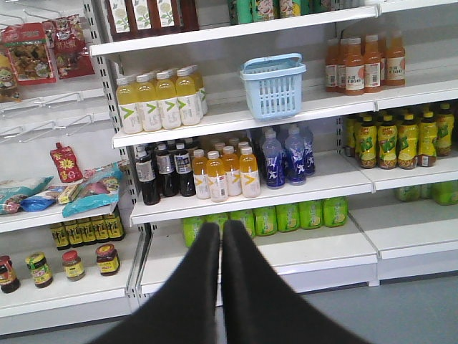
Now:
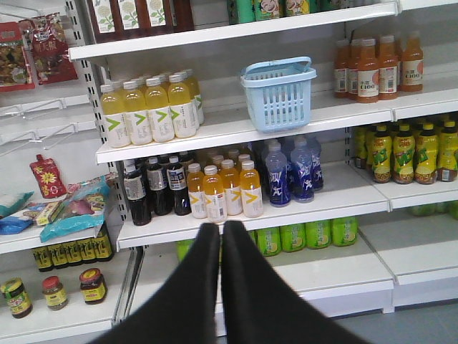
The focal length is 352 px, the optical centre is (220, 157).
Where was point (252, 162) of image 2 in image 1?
[250, 147]
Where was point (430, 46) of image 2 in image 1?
[412, 44]
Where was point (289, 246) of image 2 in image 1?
[284, 227]
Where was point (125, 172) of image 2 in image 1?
[137, 157]
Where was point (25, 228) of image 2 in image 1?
[48, 206]
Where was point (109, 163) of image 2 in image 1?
[121, 151]
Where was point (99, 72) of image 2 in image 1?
[113, 68]
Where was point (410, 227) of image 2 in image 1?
[396, 210]
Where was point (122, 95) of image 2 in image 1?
[135, 87]
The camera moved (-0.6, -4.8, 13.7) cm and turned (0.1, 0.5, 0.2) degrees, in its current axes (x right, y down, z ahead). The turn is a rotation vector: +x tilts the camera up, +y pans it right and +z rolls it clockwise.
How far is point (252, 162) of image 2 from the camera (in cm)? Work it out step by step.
Same point in image 1: (250, 147)
Lens distortion: small
With the camera's turn undone = (250, 147) rotated by (-0.1, -0.5, -0.2) degrees = (247, 148)
Disparity in y = 148 − 162 = -14 px
Pixels from centre = 148 − 157 = -9 px
Depth = (focal length × move down − pixels from centre × move ahead) / disparity = (352 × (-4.8) − (-9) × 13.7) / (-14) = (-1689.6 − (-123.3)) / (-14) = -1566.3 / (-14) = 111.9 cm
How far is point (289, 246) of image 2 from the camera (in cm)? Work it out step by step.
Same point in image 1: (284, 227)
Lens distortion: small
With the camera's turn undone = (284, 227) rotated by (-0.1, -0.5, -0.2) degrees = (281, 227)
Disparity in y = 227 − 246 = -19 px
Pixels from centre = 227 − 157 = 70 px
Depth = (focal length × move down − pixels from centre × move ahead) / disparity = (352 × (-4.8) − 70 × 13.7) / (-19) = (-1689.6 − 959) / (-19) = -2648.6 / (-19) = 139.4 cm
